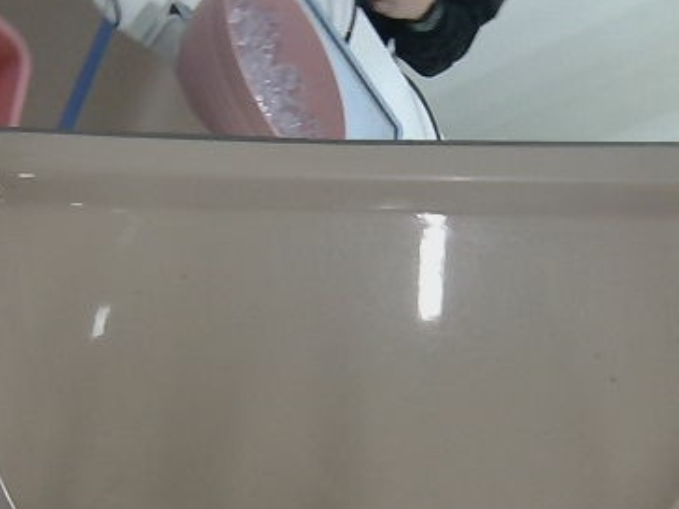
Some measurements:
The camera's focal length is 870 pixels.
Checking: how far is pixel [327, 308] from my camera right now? 23.3 centimetres
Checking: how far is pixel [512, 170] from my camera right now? 24.5 centimetres
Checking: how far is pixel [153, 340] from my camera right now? 22.7 centimetres
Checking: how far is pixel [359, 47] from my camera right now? 134.4 centimetres
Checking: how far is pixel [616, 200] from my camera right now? 24.8 centimetres
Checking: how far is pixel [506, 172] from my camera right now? 24.5 centimetres
